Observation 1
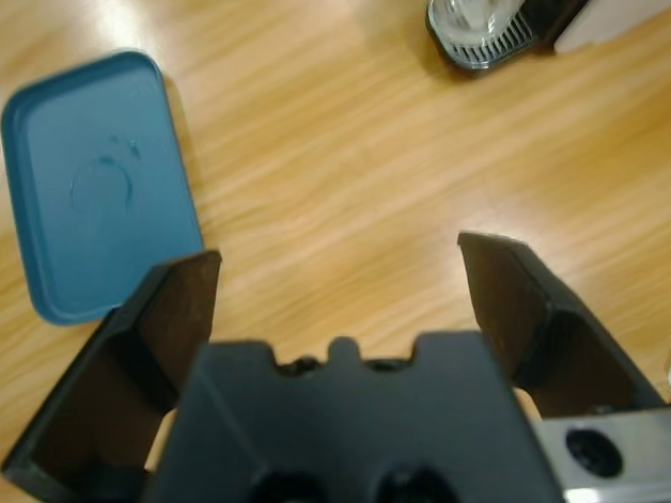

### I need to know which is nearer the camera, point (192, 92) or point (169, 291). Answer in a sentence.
Point (169, 291) is closest.

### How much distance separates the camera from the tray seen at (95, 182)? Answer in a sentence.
It's roughly 30.9 centimeters from the lens.

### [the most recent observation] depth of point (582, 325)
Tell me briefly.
Estimated at 6.8 centimeters.

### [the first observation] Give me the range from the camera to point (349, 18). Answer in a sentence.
The depth is 30.6 centimeters.

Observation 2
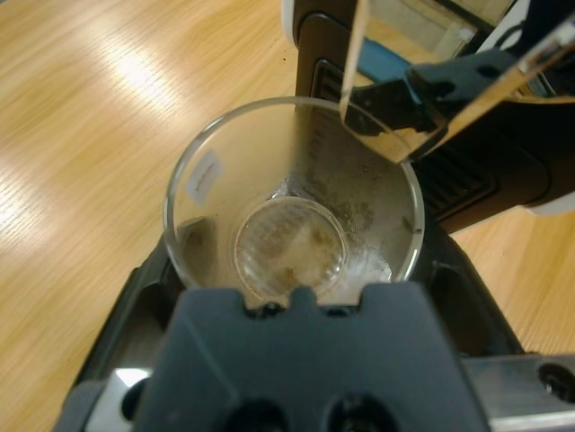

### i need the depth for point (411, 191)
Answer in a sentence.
I'd say 8.2 centimeters.

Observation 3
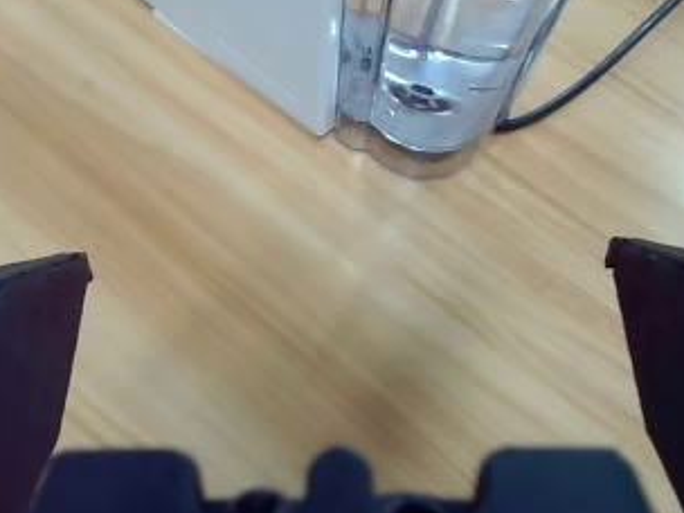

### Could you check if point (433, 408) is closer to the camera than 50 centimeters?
yes

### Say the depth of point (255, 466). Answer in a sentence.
It's roughly 28.1 centimeters from the lens.

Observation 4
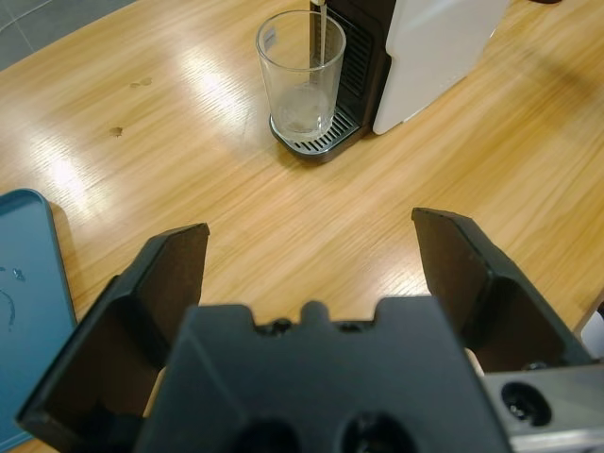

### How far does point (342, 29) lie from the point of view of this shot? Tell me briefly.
Roughly 22.5 centimeters from the viewpoint.

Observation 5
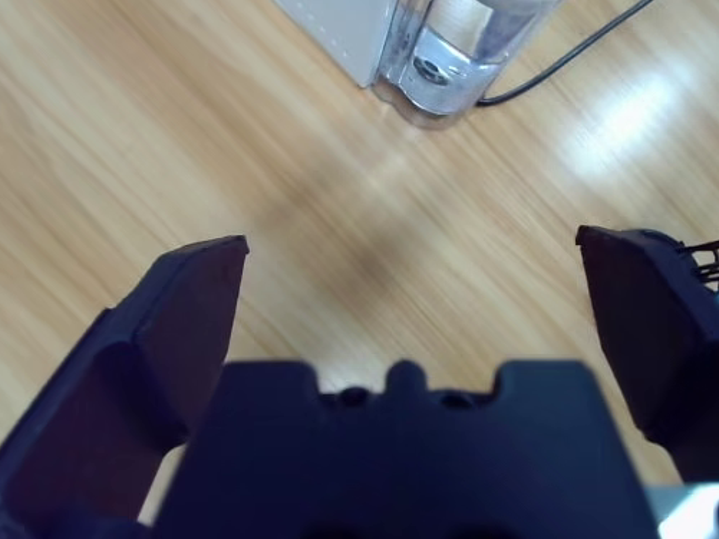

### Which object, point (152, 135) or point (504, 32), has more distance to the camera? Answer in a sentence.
Point (152, 135), it's more distant.

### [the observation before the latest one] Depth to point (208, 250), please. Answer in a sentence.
Its depth is about 27.7 centimeters.

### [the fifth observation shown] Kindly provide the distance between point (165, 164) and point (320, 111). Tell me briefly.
Around 11.3 centimeters.

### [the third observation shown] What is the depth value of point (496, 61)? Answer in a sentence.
Its depth is about 27.9 centimeters.

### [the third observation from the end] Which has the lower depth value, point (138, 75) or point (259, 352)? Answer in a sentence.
Pretty sure it's point (259, 352).

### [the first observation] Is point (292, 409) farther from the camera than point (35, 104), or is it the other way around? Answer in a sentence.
Point (35, 104) is further.

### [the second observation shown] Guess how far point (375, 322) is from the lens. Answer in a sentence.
That's 5.0 centimeters.

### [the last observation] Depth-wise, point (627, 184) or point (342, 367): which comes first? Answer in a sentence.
That would be point (342, 367).

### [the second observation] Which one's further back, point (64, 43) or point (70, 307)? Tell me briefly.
Probably point (64, 43).

